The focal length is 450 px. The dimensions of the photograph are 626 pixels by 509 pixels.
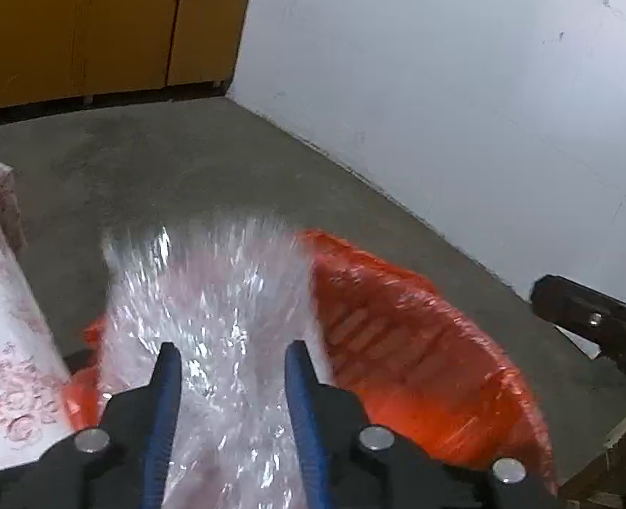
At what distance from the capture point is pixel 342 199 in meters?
1.543

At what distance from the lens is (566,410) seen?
1.015m

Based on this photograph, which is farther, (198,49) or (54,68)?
(198,49)

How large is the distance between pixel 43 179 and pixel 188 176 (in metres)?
0.468

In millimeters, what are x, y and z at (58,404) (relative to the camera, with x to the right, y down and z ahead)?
(-122, 75, 184)

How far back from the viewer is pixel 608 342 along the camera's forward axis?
14.4 cm

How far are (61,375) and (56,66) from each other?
160.6 cm

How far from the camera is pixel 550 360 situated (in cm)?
116.1

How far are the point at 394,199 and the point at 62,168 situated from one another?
3.799 feet

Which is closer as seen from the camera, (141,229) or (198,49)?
(141,229)

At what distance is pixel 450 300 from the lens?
1247 millimetres

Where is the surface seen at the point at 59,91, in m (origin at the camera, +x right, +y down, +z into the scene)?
(-0.958, -0.637, 1.433)

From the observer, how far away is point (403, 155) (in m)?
1.554

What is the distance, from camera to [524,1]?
1086mm

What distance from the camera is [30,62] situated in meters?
1.267

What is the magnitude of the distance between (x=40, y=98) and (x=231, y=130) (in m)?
0.790

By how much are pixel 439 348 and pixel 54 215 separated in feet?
3.513

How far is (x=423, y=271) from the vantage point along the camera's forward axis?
4.338 ft

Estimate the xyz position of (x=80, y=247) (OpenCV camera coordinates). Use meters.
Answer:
(-0.566, -0.017, 0.983)

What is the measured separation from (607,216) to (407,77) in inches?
31.86

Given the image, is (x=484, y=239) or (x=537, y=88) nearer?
(x=537, y=88)

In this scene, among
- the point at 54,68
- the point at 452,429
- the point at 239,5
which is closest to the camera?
the point at 452,429

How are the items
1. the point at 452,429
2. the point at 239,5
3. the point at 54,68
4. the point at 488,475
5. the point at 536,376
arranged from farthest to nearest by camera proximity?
the point at 239,5 > the point at 54,68 > the point at 536,376 > the point at 452,429 > the point at 488,475
